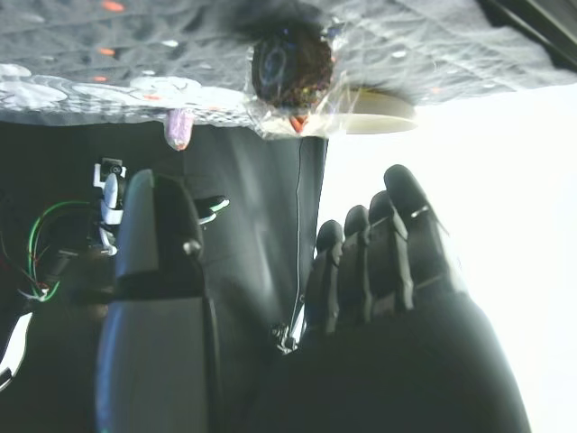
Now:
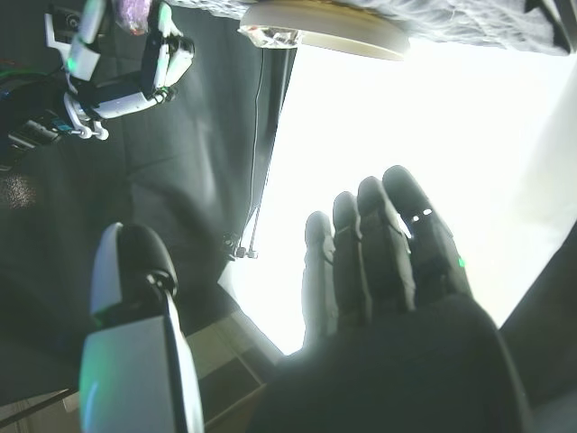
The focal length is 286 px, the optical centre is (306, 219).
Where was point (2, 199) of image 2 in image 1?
[87, 306]
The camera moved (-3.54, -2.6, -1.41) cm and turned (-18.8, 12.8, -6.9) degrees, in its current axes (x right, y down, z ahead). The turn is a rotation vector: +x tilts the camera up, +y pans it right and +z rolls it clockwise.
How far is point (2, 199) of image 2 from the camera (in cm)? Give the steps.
Same point in image 1: (87, 306)
Lens distortion: too large to triangulate
Depth by eye ≈ 58.9 cm
